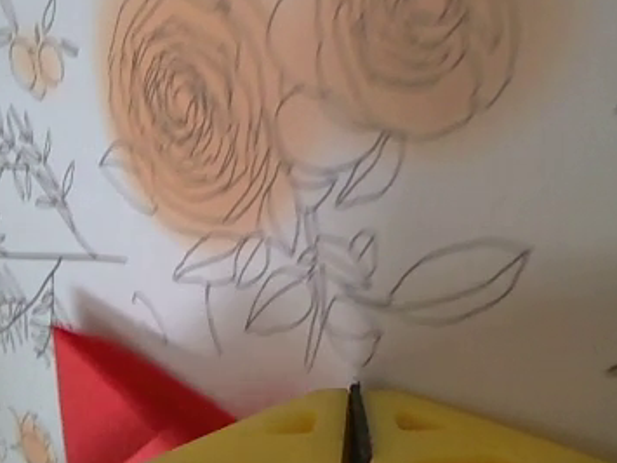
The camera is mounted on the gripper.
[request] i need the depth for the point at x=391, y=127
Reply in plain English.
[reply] Approximately 3.1 inches.
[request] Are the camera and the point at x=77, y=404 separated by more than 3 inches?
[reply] Yes.
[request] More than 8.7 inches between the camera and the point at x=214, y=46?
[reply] No.
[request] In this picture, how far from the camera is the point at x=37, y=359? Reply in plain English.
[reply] The depth is 6.5 inches.
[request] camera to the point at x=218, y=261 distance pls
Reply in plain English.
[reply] 4.3 inches.
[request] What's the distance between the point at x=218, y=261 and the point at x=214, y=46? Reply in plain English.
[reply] About 1.3 inches apart.
